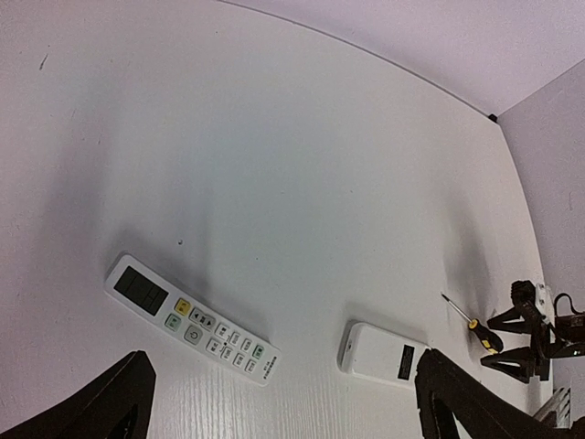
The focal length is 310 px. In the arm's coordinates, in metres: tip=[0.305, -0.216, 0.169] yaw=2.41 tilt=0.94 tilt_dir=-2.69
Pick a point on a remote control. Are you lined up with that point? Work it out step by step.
Remote control: at (171, 310)
Where the gripper would land if lowered straight down: (196, 352)
Offset right in the image ≈ -0.020 m
Offset up in the image ≈ 0.030 m
Image right, in the arm's axes = (cos(yaw), sin(yaw)) = (cos(2.41), sin(2.41)) = (-0.744, 0.668)
Image up, in the arm's axes = (-sin(yaw), cos(yaw)) = (-0.668, -0.744)
Move = offset right × image right + offset up × image up = -0.020 × (-0.744, 0.668) + 0.030 × (-0.668, -0.744) = (-0.005, -0.036) m
Target = tip + move = (0.305, -0.216) + (-0.005, -0.036) = (0.300, -0.252) m
Distance to move = √((-0.005)² + (-0.036)²) = 0.036 m
Lined up (within 0.02 m)? 0.036 ≥ 0.02, so no
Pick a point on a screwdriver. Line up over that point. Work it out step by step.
Screwdriver: at (488, 337)
Where the gripper would land if lowered straight down: (196, 352)
Offset right in the image ≈ 0.393 m
Offset up in the image ≈ -0.010 m (measured in the arm's xy plane; from this camera angle, the point appears above the landing spot)
Image right, in the arm's axes = (cos(yaw), sin(yaw)) = (cos(2.41), sin(2.41)) = (-0.744, 0.668)
Image up, in the arm's axes = (-sin(yaw), cos(yaw)) = (-0.668, -0.744)
Move = offset right × image right + offset up × image up = 0.393 × (-0.744, 0.668) + (-0.010) × (-0.668, -0.744) = (-0.286, 0.270) m
Target = tip + move = (0.305, -0.216) + (-0.286, 0.270) = (0.019, 0.054) m
Distance to move = √((-0.286)² + 0.270²) = 0.393 m
Lined up before moving (within 0.02 m)? 0.393 ≥ 0.02, so no
